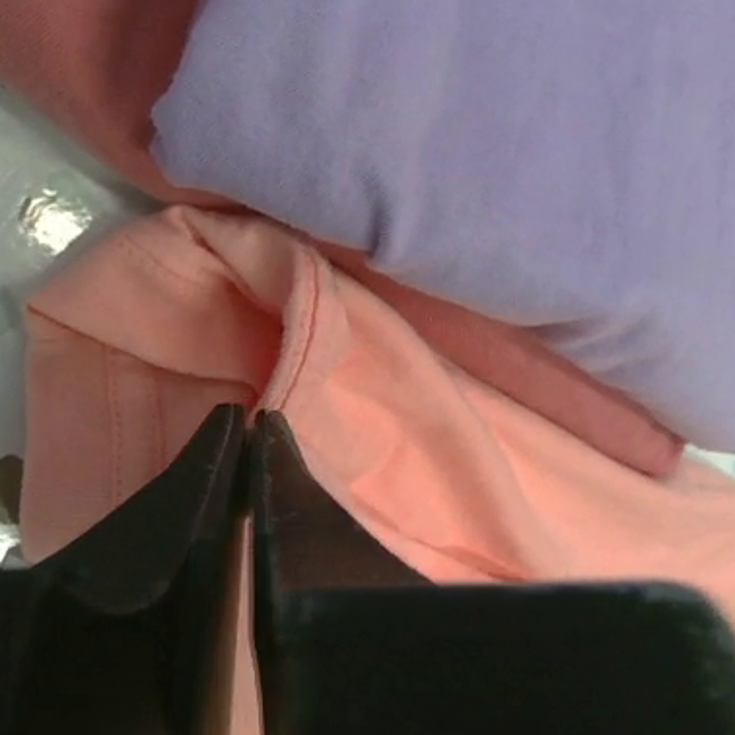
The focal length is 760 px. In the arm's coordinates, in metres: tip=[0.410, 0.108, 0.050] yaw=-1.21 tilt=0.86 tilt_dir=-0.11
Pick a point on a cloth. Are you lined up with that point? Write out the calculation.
Cloth: pixel (197, 310)
Spot straight below the gripper: (201, 395)
Gap right in the image ≈ -0.002 m
Gap up in the image ≈ 0.020 m
Image right, in the arm's axes = (cos(yaw), sin(yaw)) = (cos(-1.21), sin(-1.21)) = (0.353, -0.936)
Image up, in the arm's axes = (-sin(yaw), cos(yaw)) = (0.936, 0.353)
Move = gap right × image right + gap up × image up = -0.002 × (0.353, -0.936) + 0.020 × (0.936, 0.353) = (0.018, 0.009) m
Goal = tip + move = (0.410, 0.108) + (0.018, 0.009) = (0.428, 0.117) m
Length of the move = √(0.018² + 0.009²) = 0.02012 m
Lined up (within 0.02 m)? 0.02012 ≥ 0.02, so no
